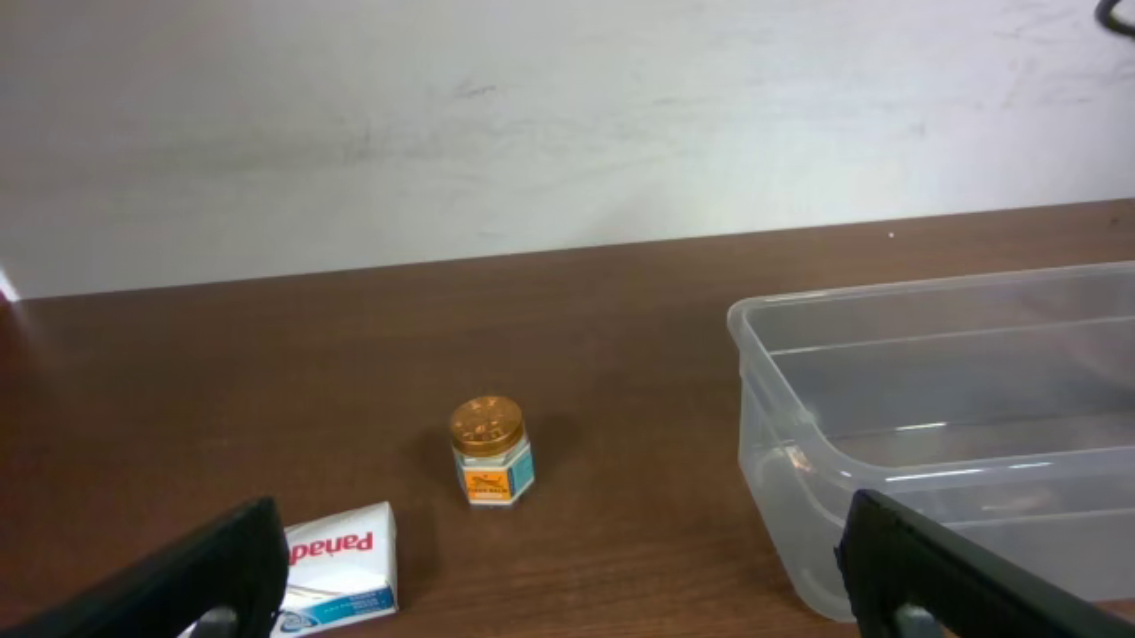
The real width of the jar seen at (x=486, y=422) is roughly 3.8 cm.
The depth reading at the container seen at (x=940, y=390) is 32.5 cm.
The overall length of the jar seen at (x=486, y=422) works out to 5.9 cm.
